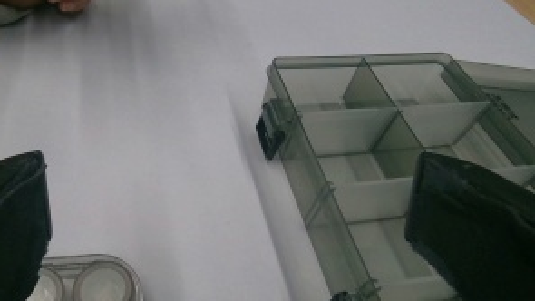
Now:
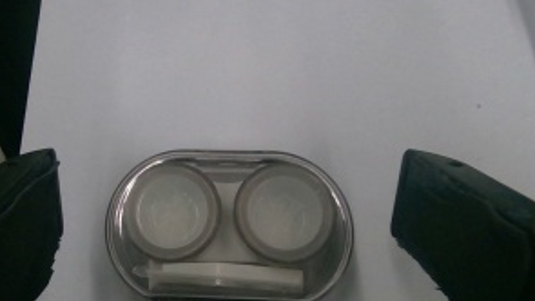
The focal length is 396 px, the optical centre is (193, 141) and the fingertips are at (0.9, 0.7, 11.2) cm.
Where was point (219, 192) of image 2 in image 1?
[64, 282]
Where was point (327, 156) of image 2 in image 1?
[131, 255]
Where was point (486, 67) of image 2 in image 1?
[232, 201]
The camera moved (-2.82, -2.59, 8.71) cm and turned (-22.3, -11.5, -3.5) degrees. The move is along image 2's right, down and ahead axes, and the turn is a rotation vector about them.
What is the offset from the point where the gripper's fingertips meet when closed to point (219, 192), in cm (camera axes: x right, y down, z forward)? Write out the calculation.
Same point in image 1: (64, 282)
Lens distortion: small
Corrected for the turn = (64, 282) rotated by (22.3, 11.5, 3.5) degrees = (150, 115)
Shift in y = 115 − 192 = -77 px
Pixels from centre = 115 − 141 = -26 px
Depth = (focal length × move down − pixels from centre × move ahead) ÷ shift = (396 × (-2.59) − (-26) × 8.71) ÷ (-77) = (-1025.64 − (-226.46)) ÷ (-77) = -799.18 ÷ (-77) = 10.4 cm
Right of the camera = (x − centre x) × depth ÷ focal length = (219 − 193) × 10.4 ÷ 396 = 0.7 cm
Down from the camera = (y − centre y) × depth ÷ focal length = (192 − 141) × 10.4 ÷ 396 = 1.3 cm
Offset = (right, down, depth) − fingertips = (0.7, 1.3, 10.4) − (0.9, 0.7, 11.2) = (-0.2, 0.6, -0.8) cm
Would closing now pinch that exact spot? yes
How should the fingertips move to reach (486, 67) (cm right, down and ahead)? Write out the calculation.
Same point in image 1: (232, 201)
Lens distortion: small
Corrected for the turn = (232, 201) rotated by (22.3, 11.5, 3.5) degrees = (318, 48)
Shift in x = 318 − 486 = -168 px
Pixels from centre = 318 − 193 = 125 px
Depth = (focal length × move right − pixels from centre × move ahead) ÷ shift = (396 × (-2.82) − 125 × 8.71) ÷ (-168) = (-1116.72 − 1088.75) ÷ (-168) = -2205.47 ÷ (-168) = 13.1 cm
Right of the camera = (x − centre x) × depth ÷ focal length = (486 − 193) × 13.1 ÷ 396 = 9.7 cm
Down from the camera = (y − centre y) × depth ÷ focal length = (67 − 141) × 13.1 ÷ 396 = -2.4 cm
Offset = (right, down, depth) − fingertips = (9.7, -2.4, 13.1) − (0.9, 0.7, 11.2) = (8.8, -3.1, 1.9) cm
Would closing now pinch that exact spot? no
